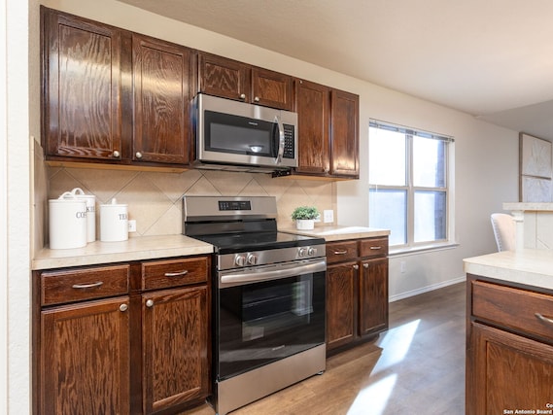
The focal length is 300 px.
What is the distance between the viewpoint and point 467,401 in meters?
1.21

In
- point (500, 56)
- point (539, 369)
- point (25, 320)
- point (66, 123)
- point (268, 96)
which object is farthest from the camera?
point (500, 56)

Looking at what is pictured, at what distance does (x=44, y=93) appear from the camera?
1.53 m

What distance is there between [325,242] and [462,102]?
3392 mm

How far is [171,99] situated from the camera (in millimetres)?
1893

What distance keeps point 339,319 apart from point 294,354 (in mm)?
503

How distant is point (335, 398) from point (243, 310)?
81cm

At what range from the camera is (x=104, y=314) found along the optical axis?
1434 mm

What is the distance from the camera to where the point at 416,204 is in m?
4.01

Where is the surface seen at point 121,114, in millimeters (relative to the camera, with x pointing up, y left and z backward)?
(548, 908, -1744)

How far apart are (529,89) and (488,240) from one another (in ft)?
7.91

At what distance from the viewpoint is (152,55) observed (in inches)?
71.9

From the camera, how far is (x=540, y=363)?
39.7 inches

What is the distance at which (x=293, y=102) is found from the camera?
2401 mm

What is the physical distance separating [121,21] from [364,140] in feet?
8.21

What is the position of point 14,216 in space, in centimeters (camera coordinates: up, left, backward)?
(-4, 105, -119)

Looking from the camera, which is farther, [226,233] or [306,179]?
[306,179]

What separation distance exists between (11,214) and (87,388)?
2.86ft

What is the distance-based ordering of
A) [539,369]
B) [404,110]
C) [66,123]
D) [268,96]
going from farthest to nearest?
1. [404,110]
2. [268,96]
3. [66,123]
4. [539,369]

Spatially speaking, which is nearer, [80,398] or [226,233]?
[80,398]

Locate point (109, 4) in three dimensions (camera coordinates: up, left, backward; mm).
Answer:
(1362, 1121, -1989)

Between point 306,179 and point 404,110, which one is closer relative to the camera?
point 306,179

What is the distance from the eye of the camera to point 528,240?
160 cm
